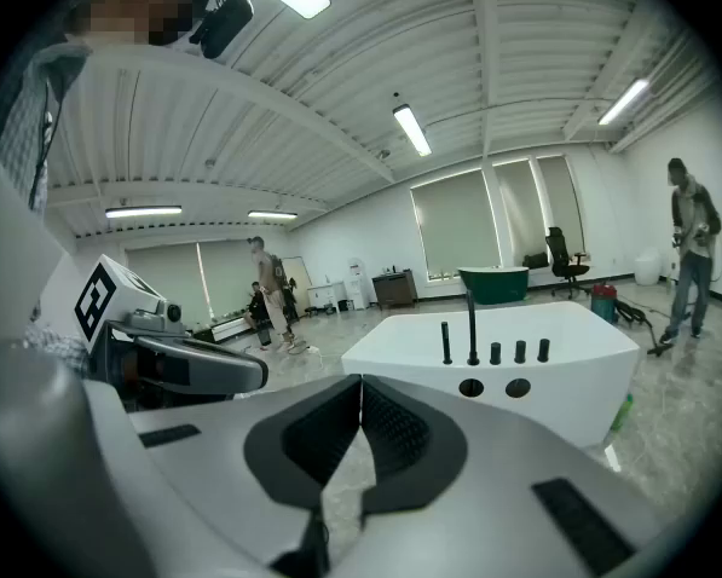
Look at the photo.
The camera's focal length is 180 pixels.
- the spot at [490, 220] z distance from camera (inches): 123.0
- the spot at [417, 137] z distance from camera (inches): 73.9
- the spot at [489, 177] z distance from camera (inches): 112.2
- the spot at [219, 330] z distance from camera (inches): 146.4
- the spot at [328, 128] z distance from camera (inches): 68.9
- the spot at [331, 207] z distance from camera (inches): 172.9
